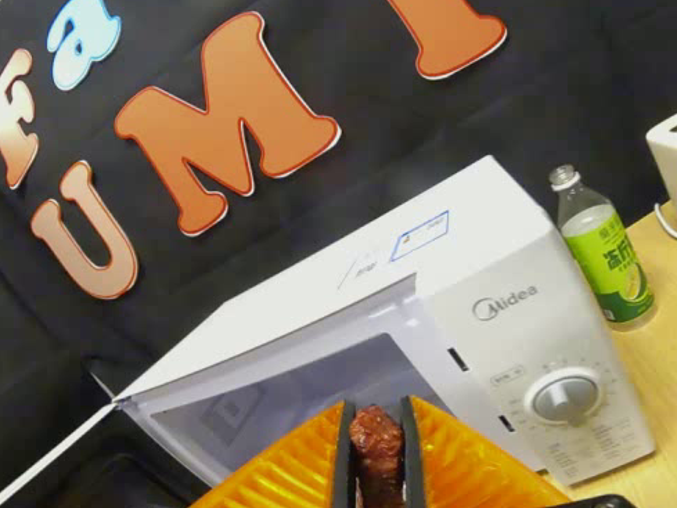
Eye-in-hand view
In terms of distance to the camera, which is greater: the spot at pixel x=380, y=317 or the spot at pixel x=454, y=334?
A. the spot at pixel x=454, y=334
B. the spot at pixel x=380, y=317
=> B.
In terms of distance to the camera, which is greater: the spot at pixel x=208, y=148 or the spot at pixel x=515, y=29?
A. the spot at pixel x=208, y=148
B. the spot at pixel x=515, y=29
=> A.
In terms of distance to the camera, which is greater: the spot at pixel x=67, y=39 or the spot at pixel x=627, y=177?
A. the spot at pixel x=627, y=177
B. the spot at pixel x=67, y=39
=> B.
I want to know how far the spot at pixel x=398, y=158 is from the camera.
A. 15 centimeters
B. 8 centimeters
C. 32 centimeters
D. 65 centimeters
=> D.
